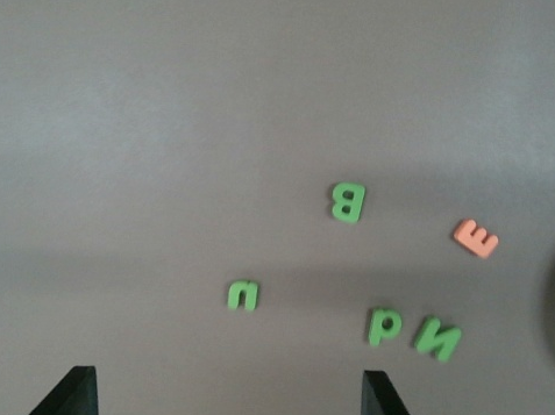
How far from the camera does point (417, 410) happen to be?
0.404 meters

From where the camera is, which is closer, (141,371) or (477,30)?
(477,30)

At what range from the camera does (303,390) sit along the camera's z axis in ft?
1.309

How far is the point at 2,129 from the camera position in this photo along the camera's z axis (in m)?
0.367

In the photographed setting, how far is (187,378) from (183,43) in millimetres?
287

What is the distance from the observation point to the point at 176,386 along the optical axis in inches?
15.60

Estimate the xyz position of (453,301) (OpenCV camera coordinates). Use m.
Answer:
(0.151, 0.082, 0.393)

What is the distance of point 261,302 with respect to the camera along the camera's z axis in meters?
0.389

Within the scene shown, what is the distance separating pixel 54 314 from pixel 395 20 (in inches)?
14.95

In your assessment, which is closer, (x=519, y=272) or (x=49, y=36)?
(x=49, y=36)

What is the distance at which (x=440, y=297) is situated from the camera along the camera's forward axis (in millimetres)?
392

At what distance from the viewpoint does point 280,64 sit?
0.367 meters

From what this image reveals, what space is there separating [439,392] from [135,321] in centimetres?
27.7

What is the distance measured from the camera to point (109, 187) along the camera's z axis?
1.230 ft

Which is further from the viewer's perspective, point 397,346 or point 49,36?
point 397,346

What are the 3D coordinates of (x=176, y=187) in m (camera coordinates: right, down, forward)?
(-0.085, -0.016, 0.376)

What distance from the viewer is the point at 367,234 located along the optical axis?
0.384m

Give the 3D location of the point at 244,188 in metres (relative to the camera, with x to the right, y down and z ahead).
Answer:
(-0.028, -0.015, 0.378)

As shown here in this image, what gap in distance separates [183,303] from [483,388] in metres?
0.277

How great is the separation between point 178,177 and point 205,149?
0.032m

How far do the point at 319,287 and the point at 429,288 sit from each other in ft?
0.312
